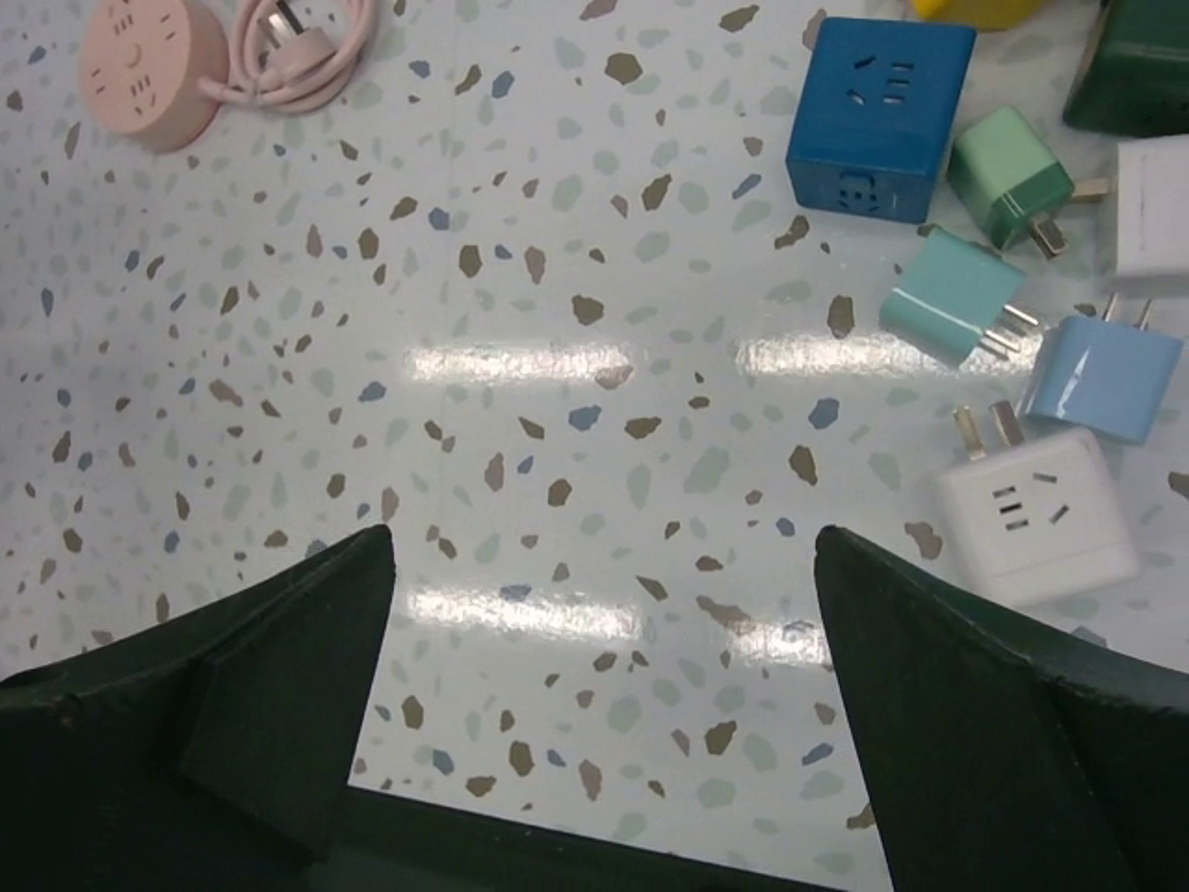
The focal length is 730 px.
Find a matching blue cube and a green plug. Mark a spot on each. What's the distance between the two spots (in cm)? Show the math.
Matching blue cube: at (874, 125), depth ≈ 28.2 cm
Green plug: at (1009, 181), depth ≈ 28.2 cm
Difference across the image ≈ 5.7 cm
Depth difference = 28.2 − 28.2 = 0.0 cm
Straight-line distance = √(difference across the image² + depth difference²) = √(5.7² + 0.0²) = 5.7 cm
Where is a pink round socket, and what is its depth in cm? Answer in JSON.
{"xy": [145, 56], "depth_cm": 45.7}
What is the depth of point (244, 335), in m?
0.464
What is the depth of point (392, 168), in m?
0.428
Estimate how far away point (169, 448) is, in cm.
48.5
